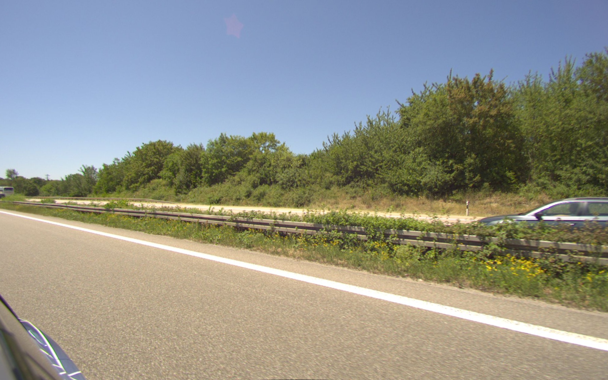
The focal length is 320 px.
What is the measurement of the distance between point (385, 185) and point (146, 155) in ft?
191

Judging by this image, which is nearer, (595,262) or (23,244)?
(595,262)

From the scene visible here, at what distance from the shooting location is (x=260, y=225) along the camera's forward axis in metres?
9.82

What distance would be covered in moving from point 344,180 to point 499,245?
29.8m

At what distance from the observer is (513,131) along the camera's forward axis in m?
25.3

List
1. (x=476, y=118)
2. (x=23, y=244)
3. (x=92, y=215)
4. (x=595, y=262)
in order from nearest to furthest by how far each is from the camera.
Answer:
(x=595, y=262) < (x=23, y=244) < (x=92, y=215) < (x=476, y=118)

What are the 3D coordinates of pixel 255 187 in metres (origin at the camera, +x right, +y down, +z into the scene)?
(-6.33, -0.20, 45.22)

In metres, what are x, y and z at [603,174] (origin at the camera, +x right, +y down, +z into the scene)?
(20.67, -0.94, 21.47)

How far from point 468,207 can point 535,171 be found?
561cm

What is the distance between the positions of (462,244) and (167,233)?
32.6ft

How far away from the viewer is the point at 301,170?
140ft

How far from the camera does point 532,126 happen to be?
81.5 feet

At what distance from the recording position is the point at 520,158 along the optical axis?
84.1 ft

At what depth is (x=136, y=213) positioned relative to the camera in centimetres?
1551

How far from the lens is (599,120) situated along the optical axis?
2215 centimetres

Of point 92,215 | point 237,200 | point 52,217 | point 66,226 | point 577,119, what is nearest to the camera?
point 66,226

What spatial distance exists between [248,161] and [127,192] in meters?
34.4

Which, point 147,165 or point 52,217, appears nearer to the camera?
point 52,217

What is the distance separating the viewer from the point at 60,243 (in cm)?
953

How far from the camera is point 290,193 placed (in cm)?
3922

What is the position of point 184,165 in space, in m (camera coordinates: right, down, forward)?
(-20.03, -3.89, 54.90)

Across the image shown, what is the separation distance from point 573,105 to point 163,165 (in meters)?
67.4
